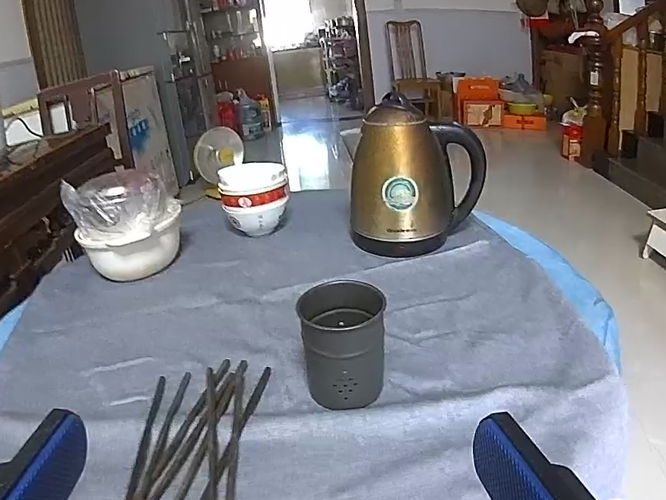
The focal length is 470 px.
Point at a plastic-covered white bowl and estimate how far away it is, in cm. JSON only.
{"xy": [129, 238], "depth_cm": 67.5}
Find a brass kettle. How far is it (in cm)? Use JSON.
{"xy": [409, 189], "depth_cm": 63.4}
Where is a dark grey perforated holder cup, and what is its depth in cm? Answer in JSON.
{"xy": [343, 345], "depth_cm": 39.1}
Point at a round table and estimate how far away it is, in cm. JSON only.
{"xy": [458, 386], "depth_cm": 43.2}
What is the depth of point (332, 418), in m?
0.42
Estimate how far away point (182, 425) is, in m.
0.43
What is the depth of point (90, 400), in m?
0.48
